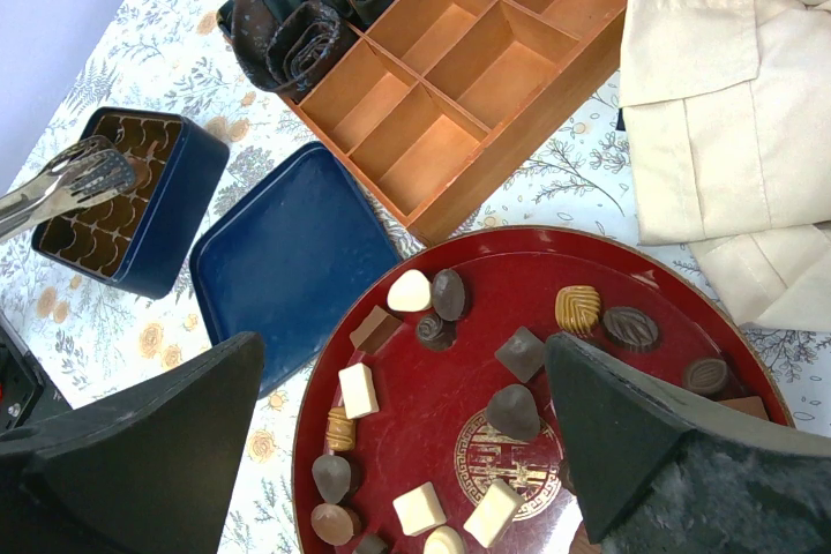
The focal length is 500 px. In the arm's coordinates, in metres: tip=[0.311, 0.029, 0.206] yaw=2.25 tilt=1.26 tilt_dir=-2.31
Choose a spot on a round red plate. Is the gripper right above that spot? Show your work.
Round red plate: at (427, 439)
Spot straight below the gripper: (533, 404)
Error right in the image ~ -0.078 m
Error up in the image ~ -0.017 m
Image right, in the arm's axes = (cos(yaw), sin(yaw)) = (cos(2.25), sin(2.25)) = (-0.628, 0.778)
Image up, in the arm's axes = (-sin(yaw), cos(yaw)) = (-0.778, -0.628)
Move = error right * image right + error up * image up = -0.078 * (-0.628, 0.778) + (-0.017) * (-0.778, -0.628) = (0.062, -0.050) m
Target = tip + move = (0.311, 0.029) + (0.062, -0.050) = (0.373, -0.021) m
Length of the move = sqrt(0.062**2 + (-0.050)**2) = 0.080 m
Lined up (within 0.02 m)? 0.080 >= 0.02, so no
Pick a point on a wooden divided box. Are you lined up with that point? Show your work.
Wooden divided box: at (468, 74)
Spot straight below the gripper: (533, 404)
Error right in the image ~ -0.031 m
Error up in the image ~ 0.264 m
Image right, in the arm's axes = (cos(yaw), sin(yaw)) = (cos(2.25), sin(2.25)) = (-0.628, 0.778)
Image up, in the arm's axes = (-sin(yaw), cos(yaw)) = (-0.778, -0.628)
Move = error right * image right + error up * image up = -0.031 * (-0.628, 0.778) + 0.264 * (-0.778, -0.628) = (-0.186, -0.190) m
Target = tip + move = (0.311, 0.029) + (-0.186, -0.190) = (0.125, -0.161) m
Length of the move = sqrt((-0.186)**2 + (-0.190)**2) = 0.266 m
Lined up (within 0.02 m)? 0.266 >= 0.02, so no
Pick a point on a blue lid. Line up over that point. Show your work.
Blue lid: at (294, 253)
Spot straight below the gripper: (533, 404)
Error right in the image ~ -0.205 m
Error up in the image ~ 0.145 m
Image right, in the arm's axes = (cos(yaw), sin(yaw)) = (cos(2.25), sin(2.25)) = (-0.628, 0.778)
Image up, in the arm's axes = (-sin(yaw), cos(yaw)) = (-0.778, -0.628)
Move = error right * image right + error up * image up = -0.205 * (-0.628, 0.778) + 0.145 * (-0.778, -0.628) = (0.016, -0.251) m
Target = tip + move = (0.311, 0.029) + (0.016, -0.251) = (0.327, -0.222) m
Length of the move = sqrt(0.016**2 + (-0.251)**2) = 0.252 m
Lined up before the move (within 0.02 m)? 0.252 >= 0.02, so no
